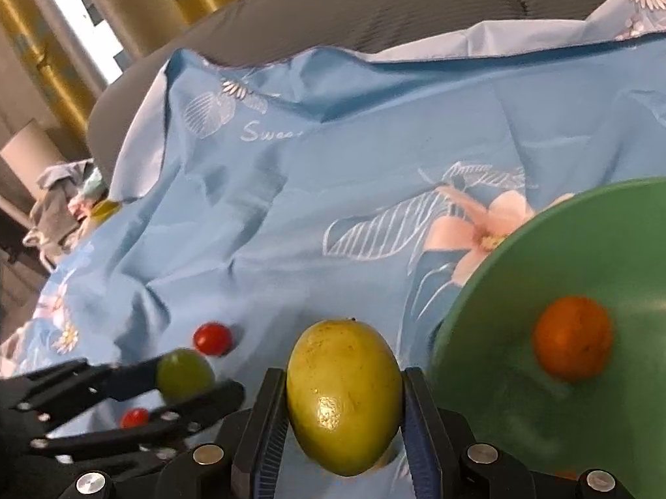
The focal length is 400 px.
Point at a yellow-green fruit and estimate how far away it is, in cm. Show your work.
Position in the image: (344, 376)
Edge pixels: (287, 398), (402, 398)
Apparent span = 402 - 287 = 115 px
True span: about 3.2 cm
Distance from the camera = focal length * true span / apparent span = 400 * 3.2 / 115 = 11.1 cm
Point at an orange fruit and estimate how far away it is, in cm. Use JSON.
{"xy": [573, 339], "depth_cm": 16.1}
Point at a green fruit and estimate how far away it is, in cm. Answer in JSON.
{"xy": [184, 374], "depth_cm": 19.0}
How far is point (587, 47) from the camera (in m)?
0.351
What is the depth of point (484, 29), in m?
0.399
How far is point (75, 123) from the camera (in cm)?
99.3
